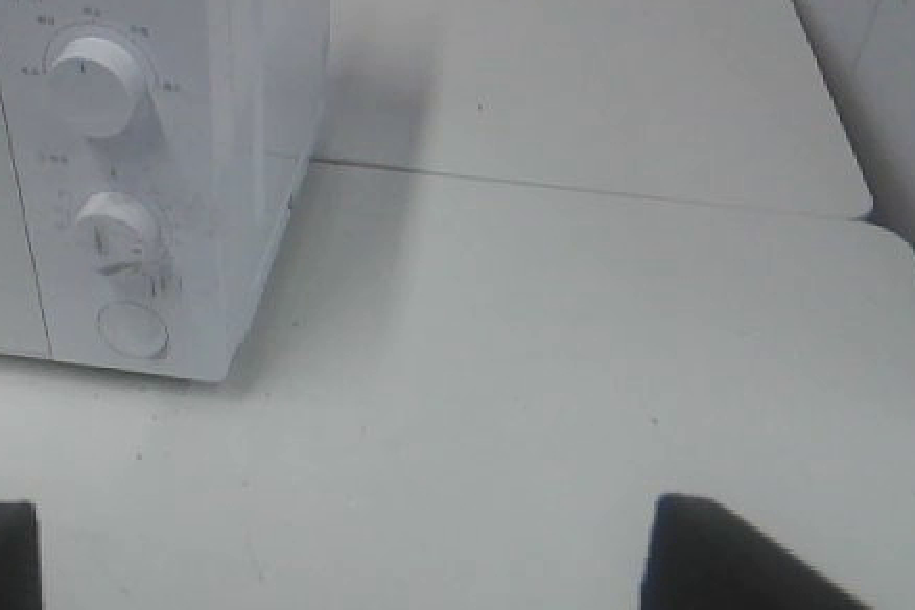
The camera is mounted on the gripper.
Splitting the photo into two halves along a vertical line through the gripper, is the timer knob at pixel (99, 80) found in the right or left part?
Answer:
left
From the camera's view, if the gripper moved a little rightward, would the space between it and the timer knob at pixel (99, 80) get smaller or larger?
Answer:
larger
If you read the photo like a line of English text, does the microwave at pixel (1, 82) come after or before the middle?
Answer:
before
